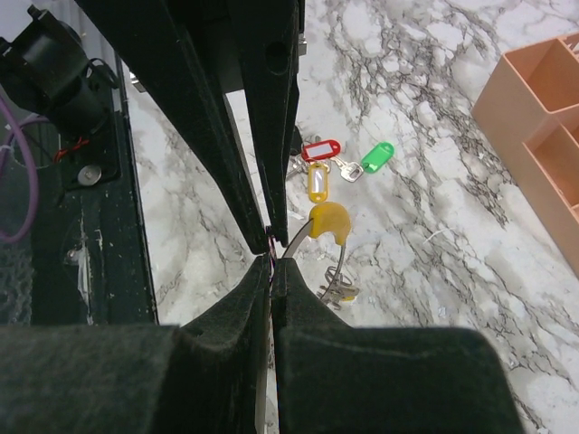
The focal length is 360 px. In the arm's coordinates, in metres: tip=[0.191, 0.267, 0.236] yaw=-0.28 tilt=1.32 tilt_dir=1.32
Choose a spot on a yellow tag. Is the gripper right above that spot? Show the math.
Yellow tag: pixel (318, 171)
Going straight down, the gripper lands at: (299, 333)
Error right in the picture: about 0.027 m
Error up in the picture: about 0.178 m
Picture right, in the arm's axes = (cos(yaw), sin(yaw)) = (cos(-0.28), sin(-0.28)) = (0.961, -0.276)
Picture up, in the arm's axes = (-sin(yaw), cos(yaw)) = (0.276, 0.961)
Move = error right * picture right + error up * picture up = 0.027 * (0.961, -0.276) + 0.178 * (0.276, 0.961) = (0.075, 0.164) m
Target = tip + move = (0.191, 0.267) + (0.075, 0.164) = (0.266, 0.431) m
Distance to move = sqrt(0.075^2 + 0.164^2) = 0.180 m
Lined up (within 0.02 m)? 0.180 >= 0.02, so no
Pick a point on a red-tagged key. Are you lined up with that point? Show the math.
Red-tagged key: pixel (324, 149)
Going straight down, the gripper lands at: (299, 333)
Error right in the picture: about 0.035 m
Error up in the picture: about 0.209 m
Picture right, in the arm's axes = (cos(yaw), sin(yaw)) = (cos(-0.28), sin(-0.28)) = (0.961, -0.276)
Picture up, in the arm's axes = (-sin(yaw), cos(yaw)) = (0.276, 0.961)
Move = error right * picture right + error up * picture up = 0.035 * (0.961, -0.276) + 0.209 * (0.276, 0.961) = (0.091, 0.191) m
Target = tip + move = (0.191, 0.267) + (0.091, 0.191) = (0.282, 0.458) m
Distance to move = sqrt(0.091^2 + 0.191^2) = 0.212 m
Lined up (within 0.02 m)? 0.212 >= 0.02, so no
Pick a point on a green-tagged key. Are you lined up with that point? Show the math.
Green-tagged key: pixel (383, 151)
Going straight down, the gripper lands at: (299, 333)
Error right in the picture: about 0.104 m
Error up in the picture: about 0.204 m
Picture right, in the arm's axes = (cos(yaw), sin(yaw)) = (cos(-0.28), sin(-0.28)) = (0.961, -0.276)
Picture up, in the arm's axes = (-sin(yaw), cos(yaw)) = (0.276, 0.961)
Move = error right * picture right + error up * picture up = 0.104 * (0.961, -0.276) + 0.204 * (0.276, 0.961) = (0.156, 0.167) m
Target = tip + move = (0.191, 0.267) + (0.156, 0.167) = (0.347, 0.434) m
Distance to move = sqrt(0.156^2 + 0.167^2) = 0.229 m
Lined up (within 0.02 m)? 0.229 >= 0.02, so no
